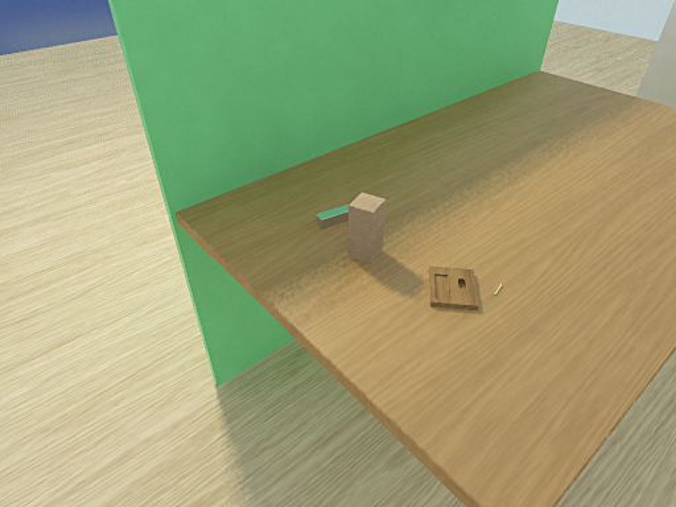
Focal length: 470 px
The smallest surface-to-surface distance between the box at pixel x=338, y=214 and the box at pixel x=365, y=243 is 7.4 cm.
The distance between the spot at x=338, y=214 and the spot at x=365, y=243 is 13.1 cm.
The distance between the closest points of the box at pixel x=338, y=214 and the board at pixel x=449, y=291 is 20.6 cm.
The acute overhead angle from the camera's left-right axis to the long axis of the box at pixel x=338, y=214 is 30 degrees.
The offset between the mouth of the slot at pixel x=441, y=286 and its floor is 0.4 cm.
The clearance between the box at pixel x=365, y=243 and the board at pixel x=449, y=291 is 9.7 cm.
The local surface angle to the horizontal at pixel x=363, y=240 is 90 degrees.
